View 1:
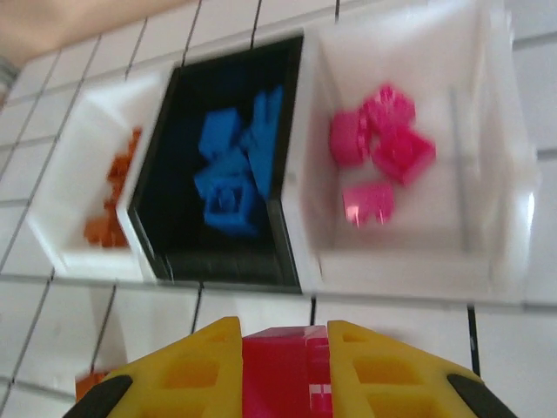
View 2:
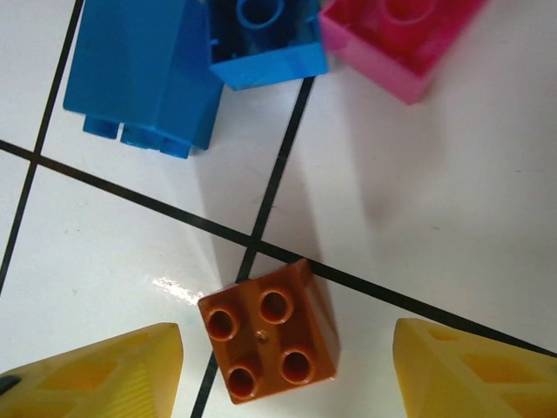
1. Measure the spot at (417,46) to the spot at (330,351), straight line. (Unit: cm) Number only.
8.3
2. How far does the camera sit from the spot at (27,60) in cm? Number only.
13.9
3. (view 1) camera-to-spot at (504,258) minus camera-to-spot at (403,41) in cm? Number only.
-6.8
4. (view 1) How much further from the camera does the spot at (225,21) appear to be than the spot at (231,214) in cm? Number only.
17.7
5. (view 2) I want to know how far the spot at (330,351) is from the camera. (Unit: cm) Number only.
9.2
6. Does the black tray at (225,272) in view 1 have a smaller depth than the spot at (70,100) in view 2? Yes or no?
No.
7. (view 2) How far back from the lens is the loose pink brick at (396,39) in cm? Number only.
8.7
